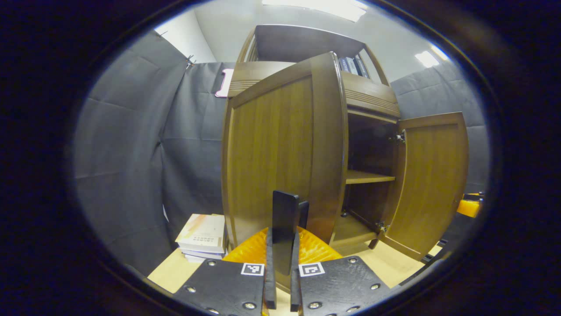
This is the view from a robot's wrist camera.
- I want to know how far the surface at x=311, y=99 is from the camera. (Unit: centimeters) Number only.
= 15.6
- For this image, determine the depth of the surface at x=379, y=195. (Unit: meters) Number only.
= 0.459
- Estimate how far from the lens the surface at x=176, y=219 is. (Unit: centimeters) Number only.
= 74.7
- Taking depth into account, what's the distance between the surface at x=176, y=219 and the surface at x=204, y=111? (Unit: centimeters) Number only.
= 95.3
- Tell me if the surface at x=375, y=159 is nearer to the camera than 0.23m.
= nope
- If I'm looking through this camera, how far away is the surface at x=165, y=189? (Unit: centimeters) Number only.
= 72.3
